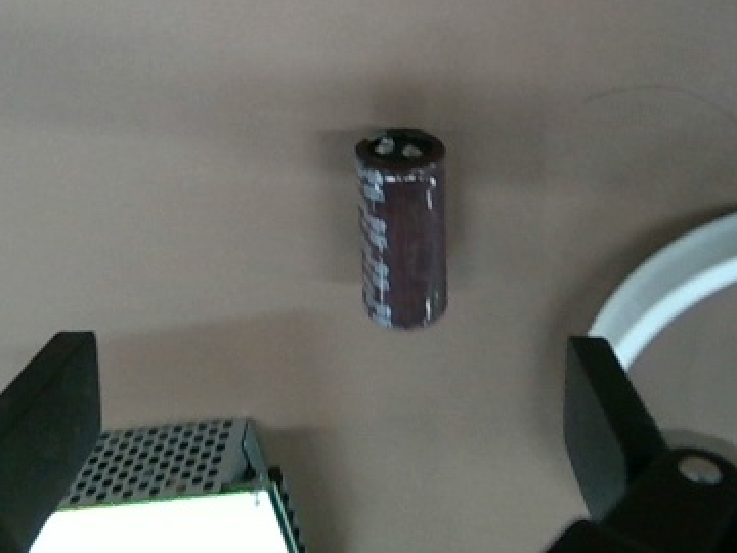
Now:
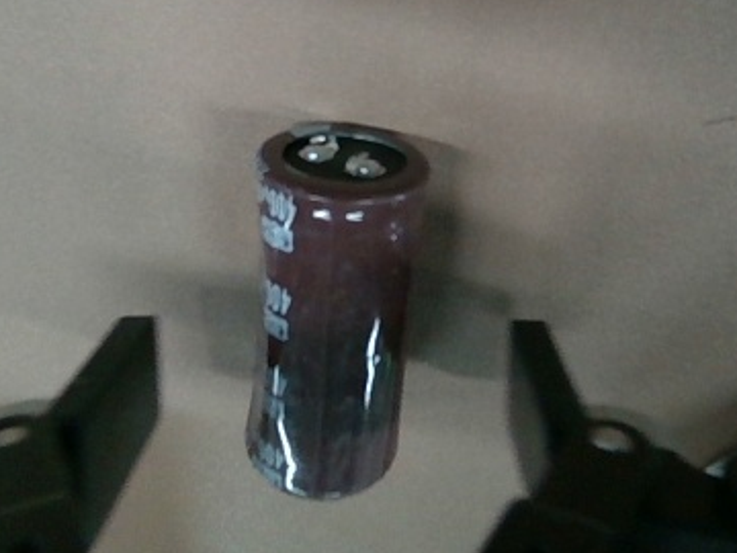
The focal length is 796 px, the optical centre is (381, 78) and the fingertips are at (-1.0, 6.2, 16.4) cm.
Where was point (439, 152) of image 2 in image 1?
[447, 137]
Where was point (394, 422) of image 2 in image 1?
[444, 285]
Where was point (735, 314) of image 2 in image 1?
[615, 199]
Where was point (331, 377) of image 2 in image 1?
[411, 265]
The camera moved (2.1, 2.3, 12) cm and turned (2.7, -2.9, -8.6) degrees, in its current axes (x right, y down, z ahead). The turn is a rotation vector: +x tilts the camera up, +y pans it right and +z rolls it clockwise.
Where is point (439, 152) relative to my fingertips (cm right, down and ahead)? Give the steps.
Match in image 1: (447, 137)
Lens distortion: small
Without the rotation = (447, 137) rotated by (-2.7, 2.9, 8.6) degrees = (476, 188)
Shift in x = 476 - 439 = 37 px
Pixels from centre = 476 - 381 = 95 px
Depth = (focal length · move right - pixels from centre · move ahead) / shift = (796 · 2.1 - 95 · 12) / 37 = (1671.6 - 1140) / 37 = 531.6 / 37 = 14.4 cm
Right of the camera = (x - centre x) · depth / focal length = (439 - 381) · 14.4 / 796 = 1.0 cm
Down from the camera = (y - centre y) · depth / focal length = (152 - 78) · 14.4 / 796 = 1.3 cm
From the fingertips = (right, down, depth) - fingertips = (1.0, 1.3, 14.4) - (-1.0, 6.2, 16.4) = (2.0, -4.9, -2.0) cm
Between the fingers? no
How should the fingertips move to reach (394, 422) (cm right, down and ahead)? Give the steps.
Match in image 1: (444, 285)
Lens distortion: small
Without the rotation = (444, 285) rotated by (-2.7, 2.9, 8.6) degrees = (451, 337)
Shift in y = 337 - 422 = -85 px
Pixels from centre = 337 - 78 = 259 px
Depth = (focal length · move down - pixels from centre · move ahead) / shift = (796 · 2.3 - 259 · 12) / (-85) = (1830.8 - 3108) / (-85) = -1277.2 / (-85) = 15.0 cm
Right of the camera = (x - centre x) · depth / focal length = (394 - 381) · 15.0 / 796 = 0.2 cm
Down from the camera = (y - centre y) · depth / focal length = (422 - 78) · 15.0 / 796 = 6.5 cm
From the fingertips = (right, down, depth) - fingertips = (0.2, 6.5, 15.0) - (-1.0, 6.2, 16.4) = (1.2, 0.3, -1.4) cm
Between the fingers? yes
